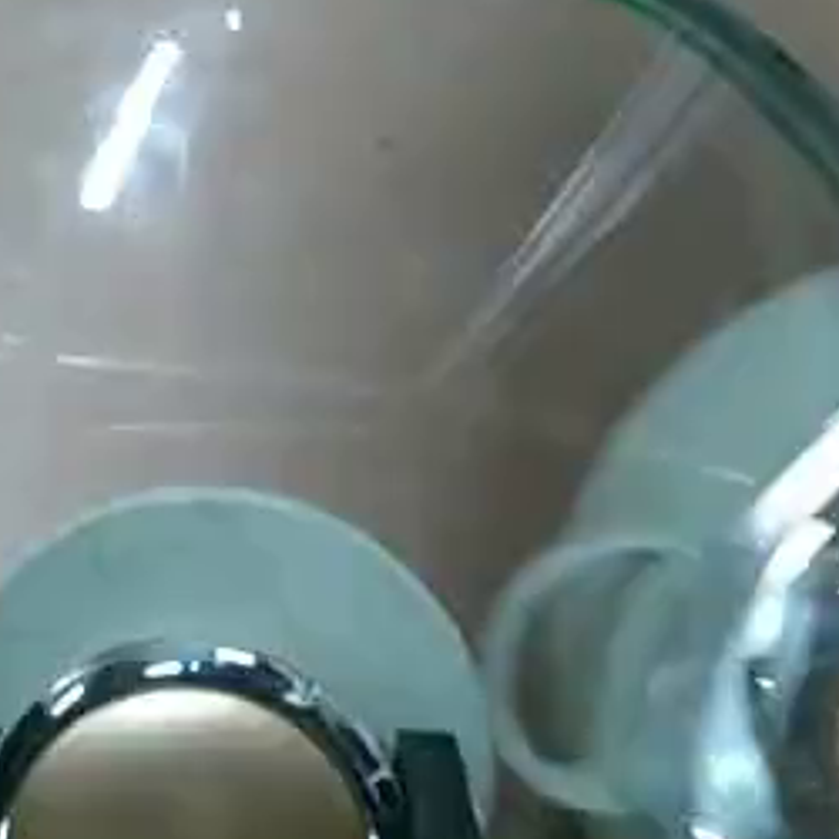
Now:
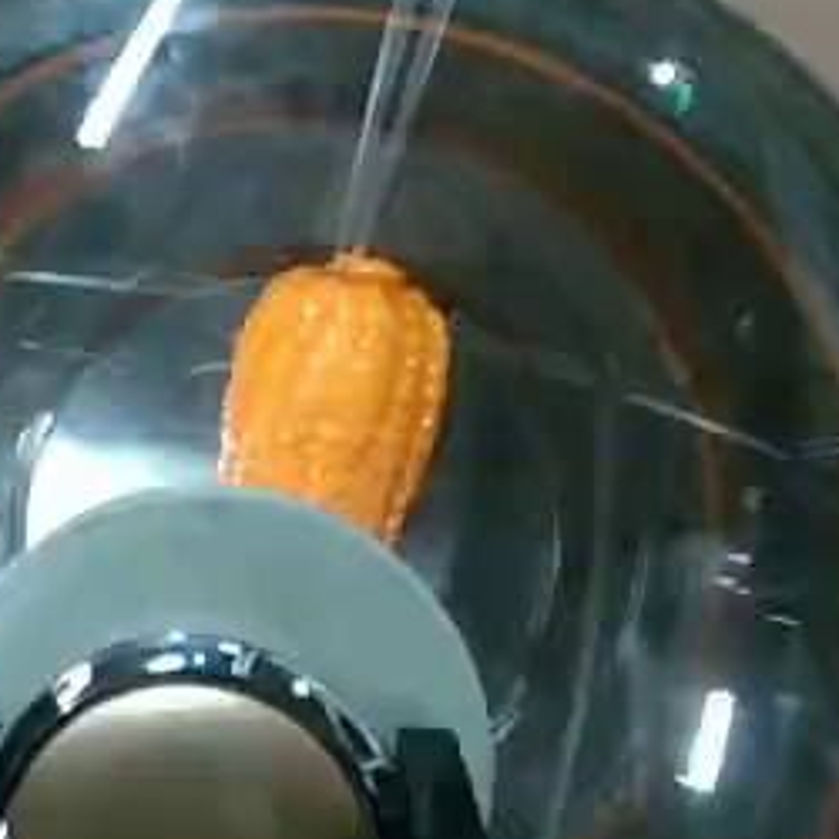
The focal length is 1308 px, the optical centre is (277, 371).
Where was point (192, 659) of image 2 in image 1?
moved
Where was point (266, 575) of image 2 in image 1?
moved
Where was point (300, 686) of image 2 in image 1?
moved
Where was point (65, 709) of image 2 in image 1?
moved
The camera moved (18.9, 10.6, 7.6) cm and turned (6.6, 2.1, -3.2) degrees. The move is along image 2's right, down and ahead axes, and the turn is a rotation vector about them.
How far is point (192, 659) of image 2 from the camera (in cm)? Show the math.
Match in image 1: it moved, so can't triangulate
Depth: about 13.7 cm
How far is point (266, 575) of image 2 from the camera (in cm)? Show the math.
Match in image 1: it moved, so can't triangulate
Depth: about 15.8 cm
